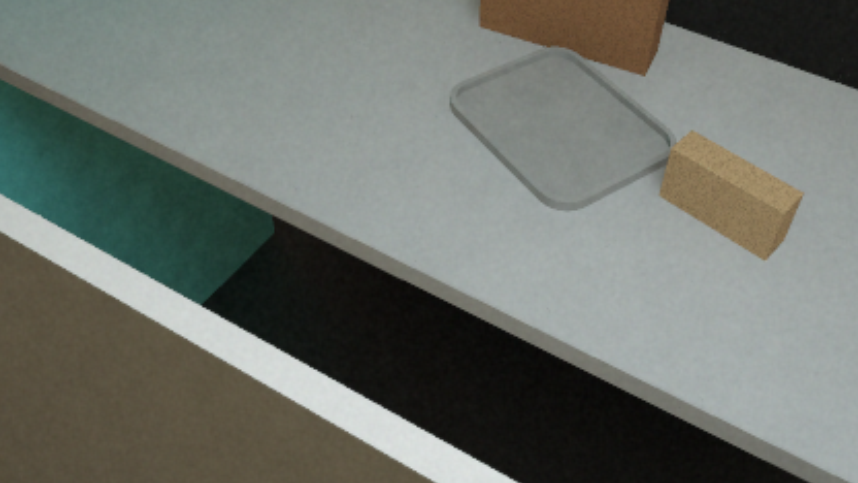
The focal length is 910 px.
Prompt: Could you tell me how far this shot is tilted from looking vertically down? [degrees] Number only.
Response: 41

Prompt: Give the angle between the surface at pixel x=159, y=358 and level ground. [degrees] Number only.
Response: 90

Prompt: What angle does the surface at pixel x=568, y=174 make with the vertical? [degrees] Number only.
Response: 90

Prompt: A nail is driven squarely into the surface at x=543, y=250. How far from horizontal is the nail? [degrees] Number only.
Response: 90

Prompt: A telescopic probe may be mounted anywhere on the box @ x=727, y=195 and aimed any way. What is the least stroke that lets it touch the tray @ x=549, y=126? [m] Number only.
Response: 0.021

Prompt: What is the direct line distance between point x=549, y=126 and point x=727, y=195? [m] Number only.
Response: 0.219

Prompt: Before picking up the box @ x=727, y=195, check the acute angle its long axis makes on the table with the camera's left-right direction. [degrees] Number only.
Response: 45

